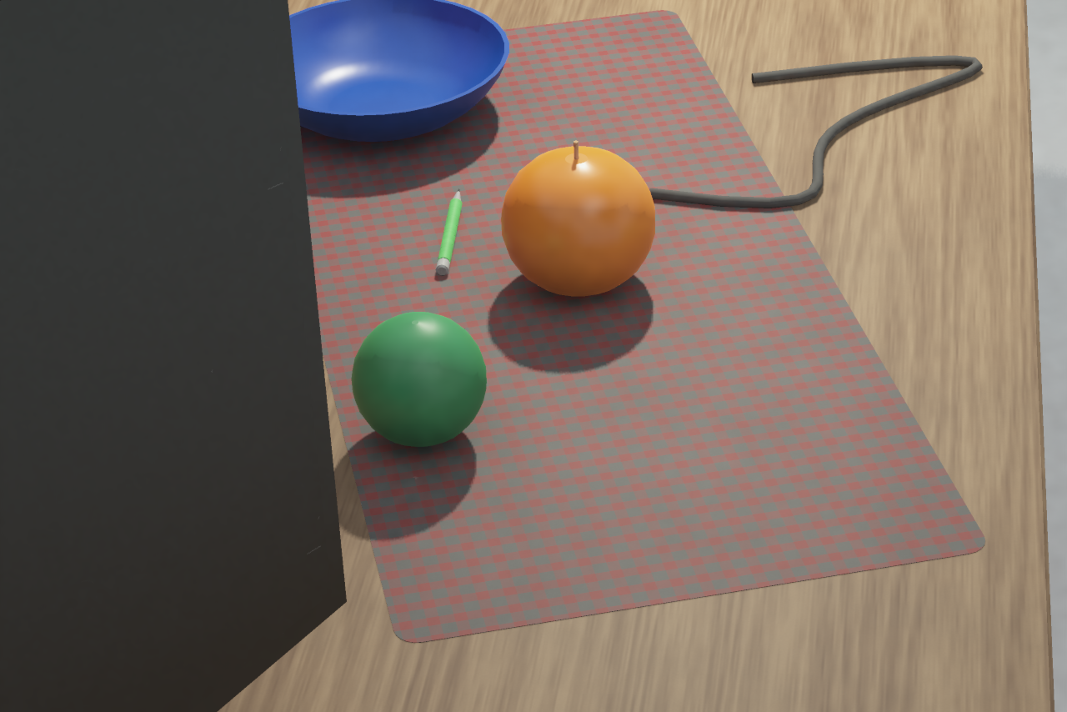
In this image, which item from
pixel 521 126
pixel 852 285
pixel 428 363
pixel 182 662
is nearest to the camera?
pixel 182 662

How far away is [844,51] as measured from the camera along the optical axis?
1.620 meters

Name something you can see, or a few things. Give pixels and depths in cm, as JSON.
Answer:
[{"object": "bowl", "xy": [392, 66], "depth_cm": 161.0}]

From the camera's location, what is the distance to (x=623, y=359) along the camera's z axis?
133.6 centimetres

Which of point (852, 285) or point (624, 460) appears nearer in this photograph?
point (624, 460)

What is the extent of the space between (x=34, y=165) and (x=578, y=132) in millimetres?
768

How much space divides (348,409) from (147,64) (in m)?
0.493

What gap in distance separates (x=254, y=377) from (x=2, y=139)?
0.568 ft

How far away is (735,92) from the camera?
1.579m

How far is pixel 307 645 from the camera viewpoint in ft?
3.782

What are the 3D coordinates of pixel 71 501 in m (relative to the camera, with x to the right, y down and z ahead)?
(-0.156, 0.049, 0.865)

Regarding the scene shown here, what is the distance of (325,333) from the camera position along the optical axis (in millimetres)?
1367

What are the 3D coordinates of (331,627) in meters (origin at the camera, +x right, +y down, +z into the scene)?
(-0.092, 0.123, 1.163)

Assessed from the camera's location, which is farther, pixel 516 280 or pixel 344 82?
pixel 344 82

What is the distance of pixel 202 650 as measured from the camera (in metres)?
0.953

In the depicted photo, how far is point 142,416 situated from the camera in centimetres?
88.3

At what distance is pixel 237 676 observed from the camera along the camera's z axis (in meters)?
0.978

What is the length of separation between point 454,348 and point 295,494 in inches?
11.06
